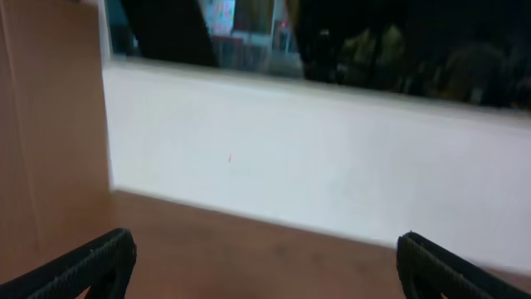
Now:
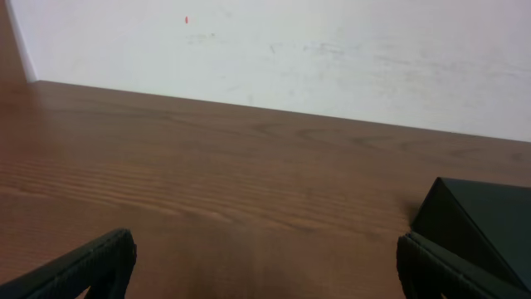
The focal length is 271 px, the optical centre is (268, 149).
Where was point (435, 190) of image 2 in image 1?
out of view
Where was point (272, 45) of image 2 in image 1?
[295, 182]
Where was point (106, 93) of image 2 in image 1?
[164, 204]
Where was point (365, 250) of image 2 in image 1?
out of view
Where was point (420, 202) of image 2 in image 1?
out of view
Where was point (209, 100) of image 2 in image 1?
[243, 215]
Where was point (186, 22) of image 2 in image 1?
[230, 161]
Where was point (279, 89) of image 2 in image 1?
[300, 213]
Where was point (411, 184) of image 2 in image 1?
out of view
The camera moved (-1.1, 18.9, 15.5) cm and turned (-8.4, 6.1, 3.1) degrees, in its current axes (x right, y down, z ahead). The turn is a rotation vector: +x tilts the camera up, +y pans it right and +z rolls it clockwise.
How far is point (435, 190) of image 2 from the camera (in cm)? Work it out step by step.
In image 1: out of view, so can't triangulate
Depth by eye ≈ 30.2 cm
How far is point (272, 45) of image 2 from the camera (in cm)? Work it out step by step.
In image 1: (295, 182)
Lens distortion: small
Without the rotation = (295, 182) rotated by (8.4, -6.1, -3.1) degrees = (267, 141)
Disparity in y = 141 - 45 = 96 px
Pixels from centre = 141 - 149 = -8 px
Depth = (focal length * move down - pixels from centre * move ahead) / disparity = (271 * 18.9 - (-8) * 15.5) / 96 = (5121.9 - (-124)) / 96 = 5245.9 / 96 = 54.6 cm
